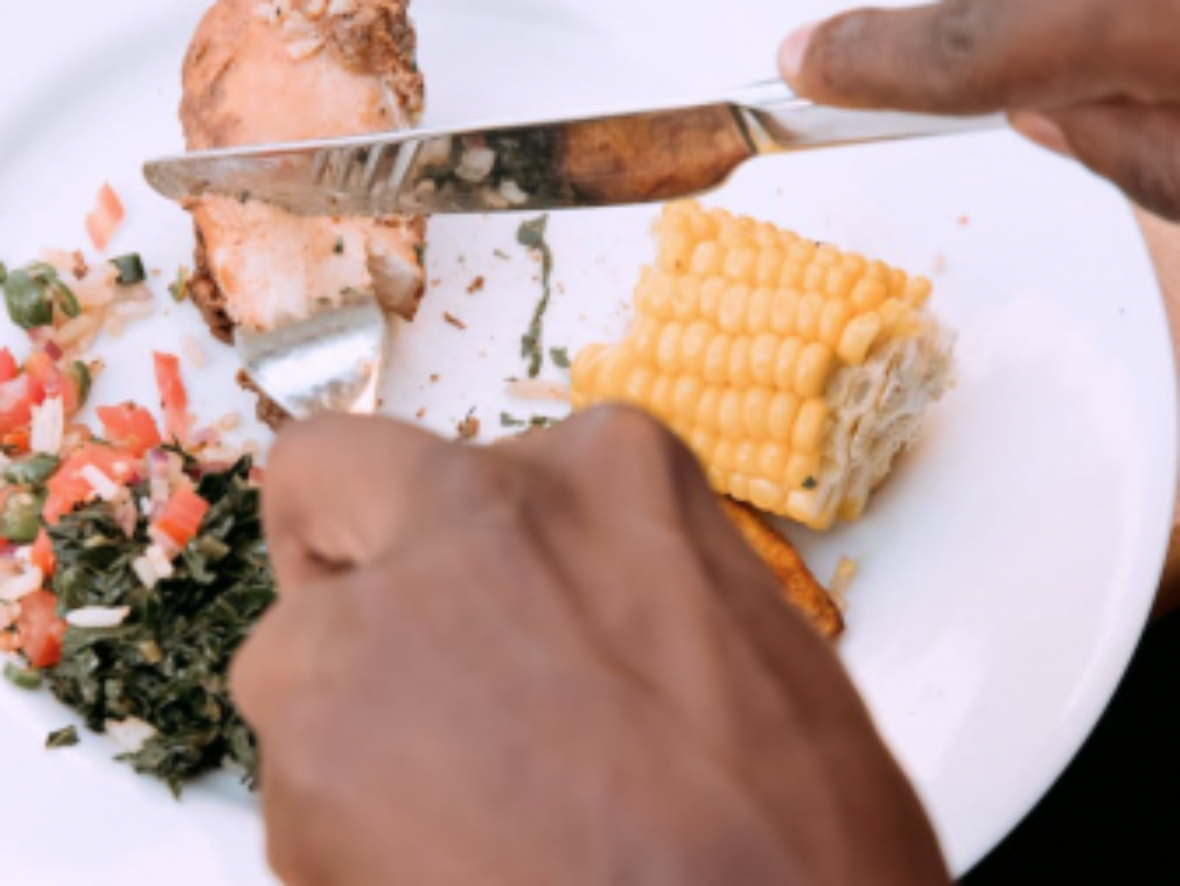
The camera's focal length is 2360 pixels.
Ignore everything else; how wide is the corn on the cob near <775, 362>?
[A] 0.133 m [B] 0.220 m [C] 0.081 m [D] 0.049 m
[D] 0.049 m
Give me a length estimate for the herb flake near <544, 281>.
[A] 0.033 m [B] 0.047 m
[A] 0.033 m
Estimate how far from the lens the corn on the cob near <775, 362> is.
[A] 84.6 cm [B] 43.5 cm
[B] 43.5 cm
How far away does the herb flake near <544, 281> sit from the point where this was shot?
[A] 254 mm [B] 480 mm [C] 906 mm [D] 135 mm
[B] 480 mm
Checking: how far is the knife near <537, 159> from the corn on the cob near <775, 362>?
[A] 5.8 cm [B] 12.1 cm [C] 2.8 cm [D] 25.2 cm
[A] 5.8 cm
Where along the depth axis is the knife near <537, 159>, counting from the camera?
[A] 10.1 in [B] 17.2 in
[B] 17.2 in
